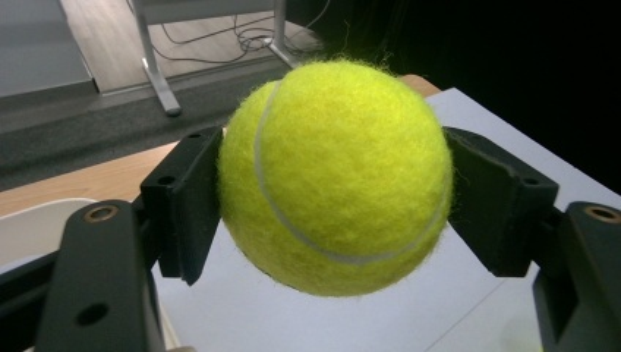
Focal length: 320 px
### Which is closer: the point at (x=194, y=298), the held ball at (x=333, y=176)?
the held ball at (x=333, y=176)

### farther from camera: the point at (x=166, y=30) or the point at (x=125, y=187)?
the point at (x=166, y=30)

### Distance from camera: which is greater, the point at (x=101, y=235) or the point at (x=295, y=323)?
the point at (x=295, y=323)

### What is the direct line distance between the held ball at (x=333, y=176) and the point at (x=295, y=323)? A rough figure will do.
26 cm

